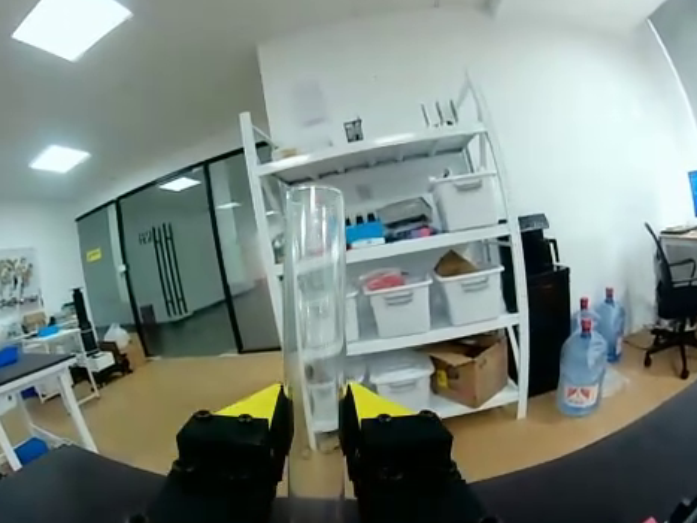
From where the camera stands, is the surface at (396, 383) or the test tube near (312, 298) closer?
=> the test tube near (312, 298)
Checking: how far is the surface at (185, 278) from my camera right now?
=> 340 centimeters
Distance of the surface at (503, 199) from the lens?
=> 126 centimeters
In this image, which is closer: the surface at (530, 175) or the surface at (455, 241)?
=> the surface at (455, 241)
